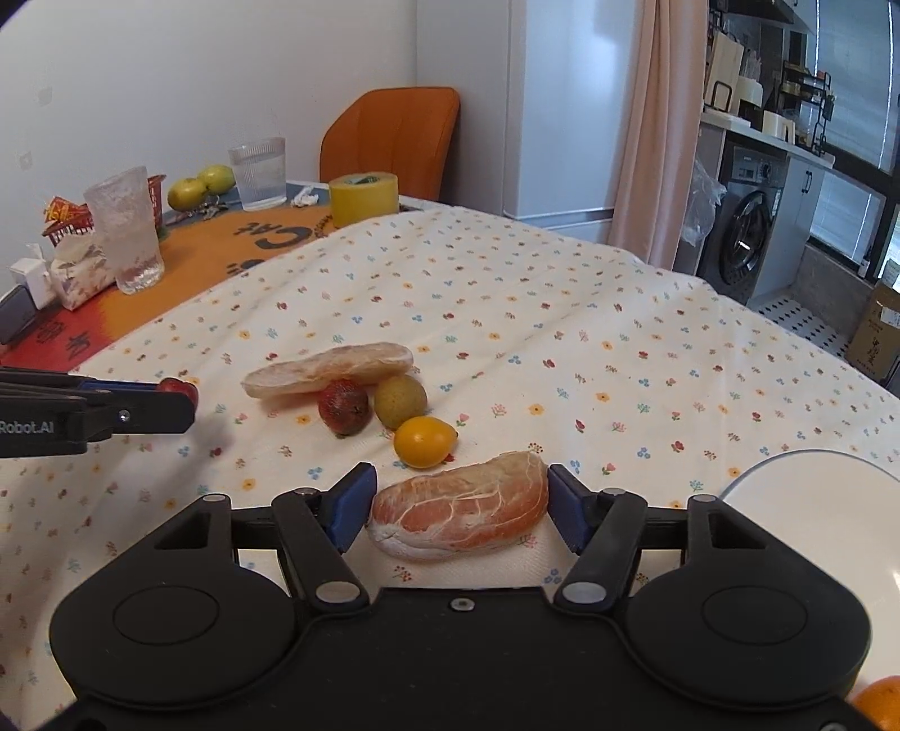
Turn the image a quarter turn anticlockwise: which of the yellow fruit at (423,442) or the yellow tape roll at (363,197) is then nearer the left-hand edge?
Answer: the yellow tape roll
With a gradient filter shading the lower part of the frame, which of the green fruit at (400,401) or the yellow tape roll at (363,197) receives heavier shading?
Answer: the green fruit
